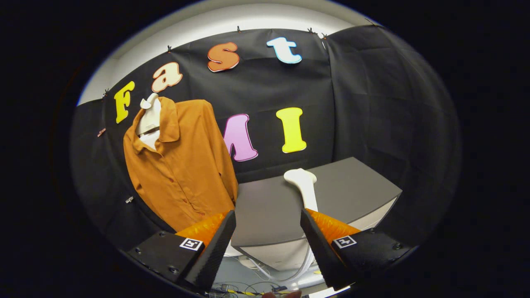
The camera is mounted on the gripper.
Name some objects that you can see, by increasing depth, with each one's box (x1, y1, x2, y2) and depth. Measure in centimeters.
- orange shirt: [123, 96, 238, 232]; 35.7 cm
- purple letter: [224, 114, 258, 162]; 76.9 cm
- yellow letter: [276, 107, 307, 153]; 78.4 cm

